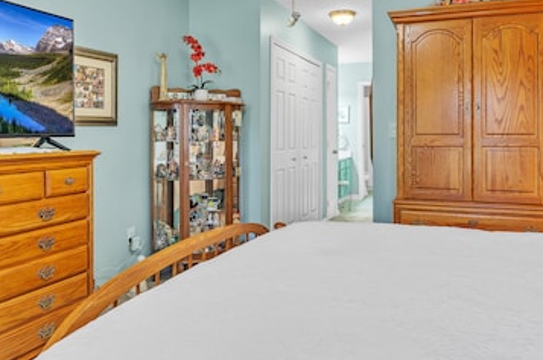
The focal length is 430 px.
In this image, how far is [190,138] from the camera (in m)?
3.64

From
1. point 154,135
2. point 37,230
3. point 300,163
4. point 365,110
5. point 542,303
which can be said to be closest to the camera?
point 542,303

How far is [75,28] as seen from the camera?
2.97 meters

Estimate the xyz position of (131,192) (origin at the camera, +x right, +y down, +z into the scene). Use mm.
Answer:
(-1115, 78, 3582)

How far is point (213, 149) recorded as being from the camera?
3735 millimetres

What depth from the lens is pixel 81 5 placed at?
3001 millimetres

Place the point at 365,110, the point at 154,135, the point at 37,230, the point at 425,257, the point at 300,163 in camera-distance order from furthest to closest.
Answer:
the point at 365,110
the point at 300,163
the point at 154,135
the point at 37,230
the point at 425,257

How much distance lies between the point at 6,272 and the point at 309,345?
5.81 ft

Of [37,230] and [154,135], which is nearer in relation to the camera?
[37,230]

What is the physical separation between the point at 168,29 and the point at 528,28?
289 cm

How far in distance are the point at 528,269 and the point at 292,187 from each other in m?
3.54

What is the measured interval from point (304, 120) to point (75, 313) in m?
4.16

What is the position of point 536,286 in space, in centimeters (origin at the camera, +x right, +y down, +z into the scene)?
(68, 27, 112)

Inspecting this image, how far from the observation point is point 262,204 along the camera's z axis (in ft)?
13.5

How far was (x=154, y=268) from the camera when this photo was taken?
54.9 inches

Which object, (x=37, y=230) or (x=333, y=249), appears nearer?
(x=333, y=249)

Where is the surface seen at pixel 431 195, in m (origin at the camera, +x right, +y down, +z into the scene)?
(1.05, 0.09, 2.81)

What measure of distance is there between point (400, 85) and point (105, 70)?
2155mm

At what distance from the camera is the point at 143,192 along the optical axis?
371 centimetres

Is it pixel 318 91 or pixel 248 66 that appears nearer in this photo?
pixel 248 66

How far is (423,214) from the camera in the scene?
2771mm

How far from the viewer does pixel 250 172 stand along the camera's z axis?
13.5 feet

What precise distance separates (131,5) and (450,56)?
2488 millimetres
